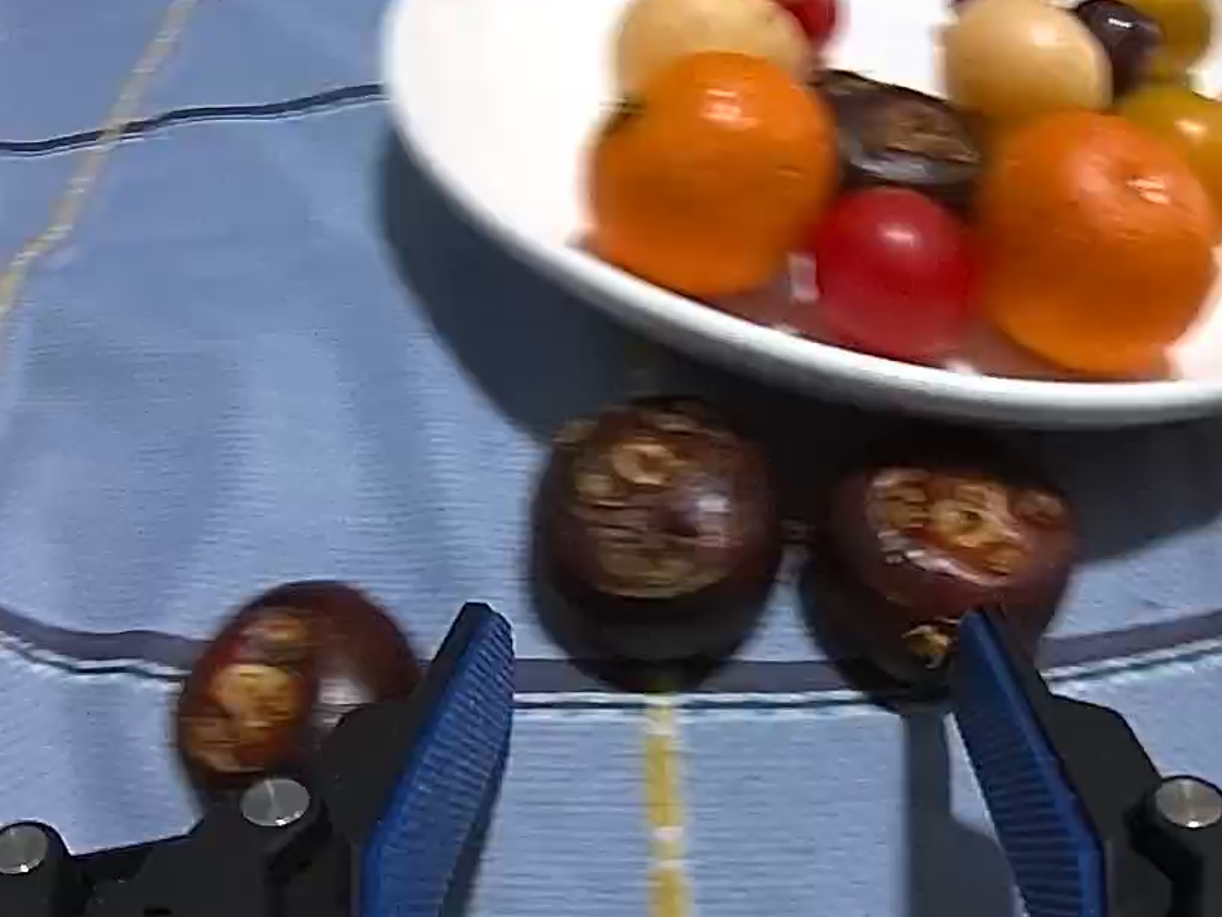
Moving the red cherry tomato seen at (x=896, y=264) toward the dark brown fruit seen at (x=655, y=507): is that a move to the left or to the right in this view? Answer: left
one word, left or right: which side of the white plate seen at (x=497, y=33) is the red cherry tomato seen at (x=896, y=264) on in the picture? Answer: right
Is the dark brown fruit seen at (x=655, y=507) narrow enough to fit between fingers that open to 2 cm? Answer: no
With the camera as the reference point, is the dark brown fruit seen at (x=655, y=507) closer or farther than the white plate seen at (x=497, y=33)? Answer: closer
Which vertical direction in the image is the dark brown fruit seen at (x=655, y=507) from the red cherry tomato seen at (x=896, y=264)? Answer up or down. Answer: down
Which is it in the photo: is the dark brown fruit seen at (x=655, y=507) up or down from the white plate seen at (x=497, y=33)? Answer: down
